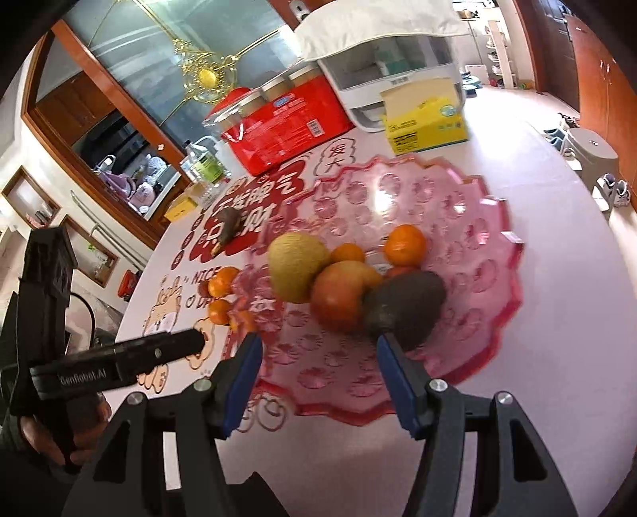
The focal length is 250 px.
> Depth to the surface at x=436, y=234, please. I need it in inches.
8.9 inches.
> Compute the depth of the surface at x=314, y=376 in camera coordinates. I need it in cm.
18.1 centimeters.
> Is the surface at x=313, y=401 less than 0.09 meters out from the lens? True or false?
False.
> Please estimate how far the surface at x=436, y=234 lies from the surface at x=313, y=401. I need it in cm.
19.2 centimeters.
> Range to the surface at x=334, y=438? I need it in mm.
186 millimeters.
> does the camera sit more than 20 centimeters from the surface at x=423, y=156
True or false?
True.
